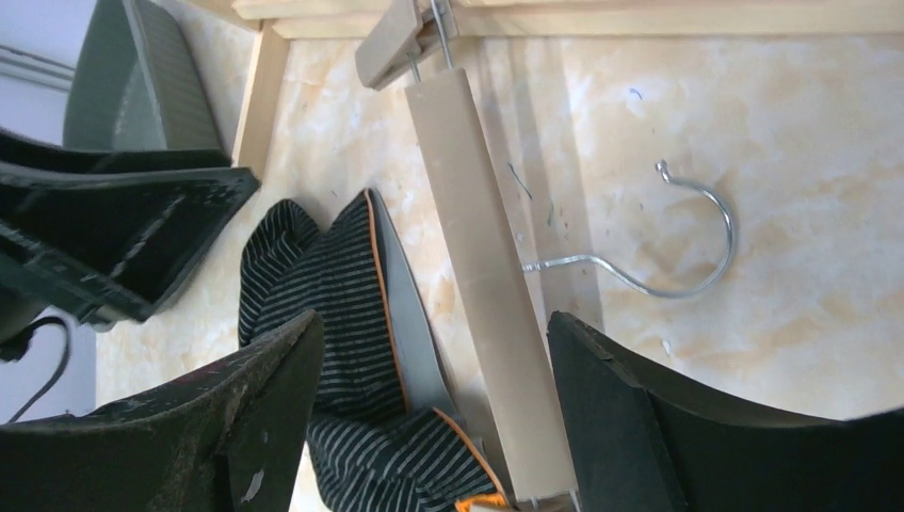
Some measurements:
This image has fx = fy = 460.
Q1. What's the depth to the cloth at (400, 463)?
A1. 8.2 in

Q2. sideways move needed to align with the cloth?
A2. left by 0.8 in

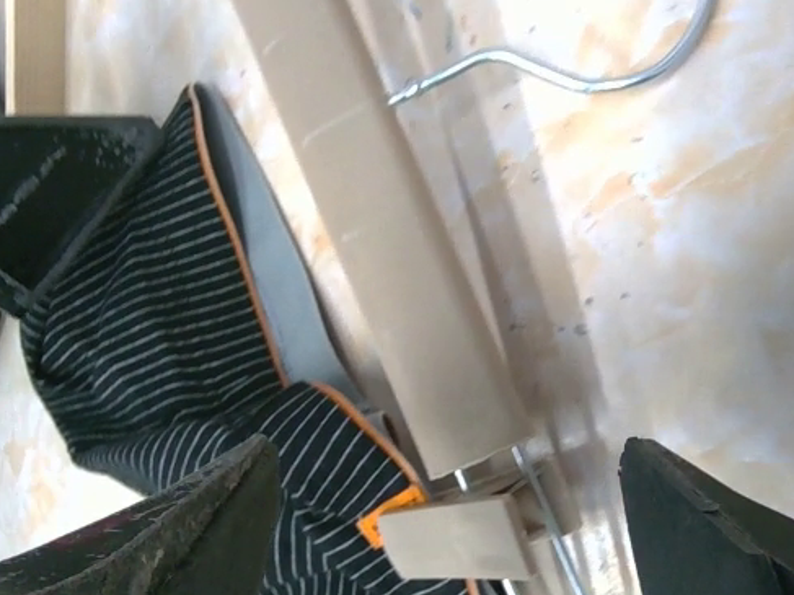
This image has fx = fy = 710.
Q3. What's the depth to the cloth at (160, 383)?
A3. 10.1 in

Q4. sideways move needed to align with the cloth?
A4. left by 4.4 in

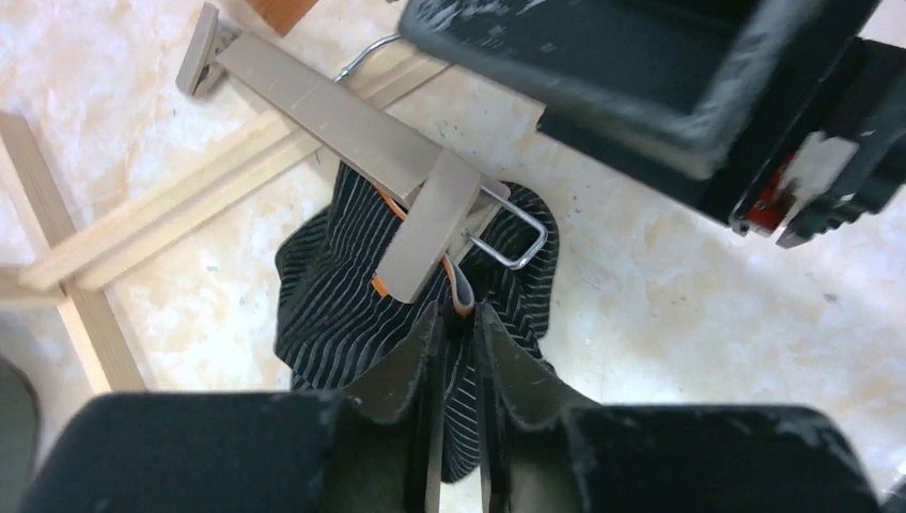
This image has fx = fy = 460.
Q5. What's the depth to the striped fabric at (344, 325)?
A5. 9.0 in

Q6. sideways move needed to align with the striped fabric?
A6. left by 2.3 in

